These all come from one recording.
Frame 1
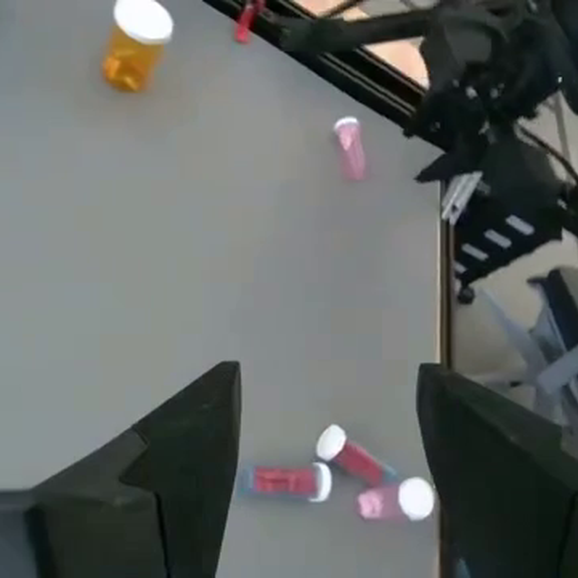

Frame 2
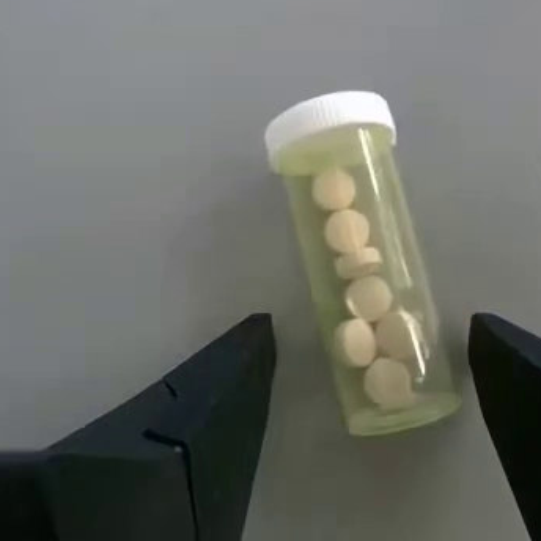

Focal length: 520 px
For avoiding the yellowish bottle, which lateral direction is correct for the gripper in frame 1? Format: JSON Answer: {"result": "right"}
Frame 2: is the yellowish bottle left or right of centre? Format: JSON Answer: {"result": "right"}
